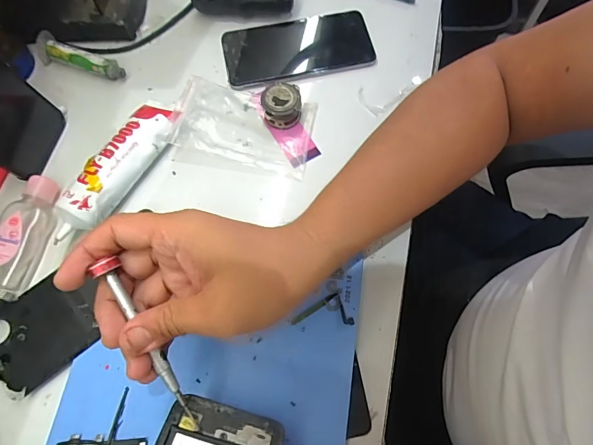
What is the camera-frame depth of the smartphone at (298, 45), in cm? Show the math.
Edges: (225, 62), (370, 36)
True size parallel to the image plane ≈ 15.9 cm
Size in the image = √((370 − 225)² + (62 − 36)²) = 147 px
Focal length ≈ 390 px
Distance from the camera = focal length × true size / size in the image = 390 × 15.9 / 147 = 42.2 cm
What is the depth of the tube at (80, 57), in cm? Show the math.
Edges: (35, 42), (124, 78)
True size parallel to the image plane ≈ 10.1 cm
Size in the image = √((124 − 35)² + (78 − 42)²) = 96 px
Distance from the camera = focal length × true size / size in the image = 390 × 10.1 / 96 = 41.0 cm
